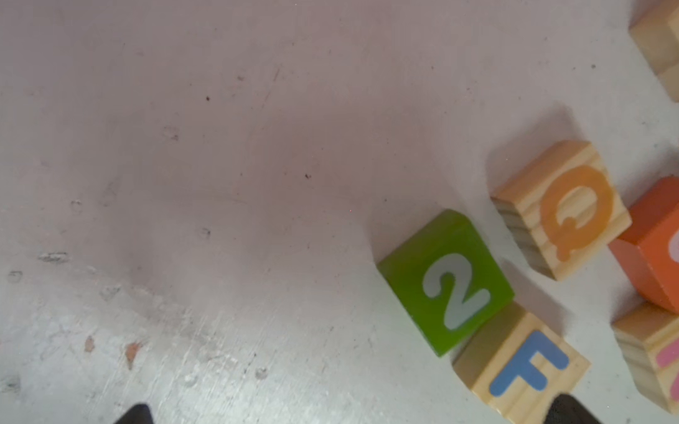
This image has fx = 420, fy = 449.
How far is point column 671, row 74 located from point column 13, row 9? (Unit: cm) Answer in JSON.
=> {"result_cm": 19.9}
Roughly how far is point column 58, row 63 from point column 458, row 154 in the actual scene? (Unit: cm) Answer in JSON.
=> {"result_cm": 12.1}
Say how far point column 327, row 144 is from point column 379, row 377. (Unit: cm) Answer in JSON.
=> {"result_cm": 7.5}
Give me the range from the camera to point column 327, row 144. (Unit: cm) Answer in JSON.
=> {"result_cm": 12.9}
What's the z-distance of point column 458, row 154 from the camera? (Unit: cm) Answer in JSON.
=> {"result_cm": 13.5}
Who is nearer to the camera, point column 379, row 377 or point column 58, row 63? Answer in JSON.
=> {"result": "point column 58, row 63"}
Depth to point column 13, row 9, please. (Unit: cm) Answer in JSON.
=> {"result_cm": 11.1}
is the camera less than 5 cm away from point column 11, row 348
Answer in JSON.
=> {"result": false}
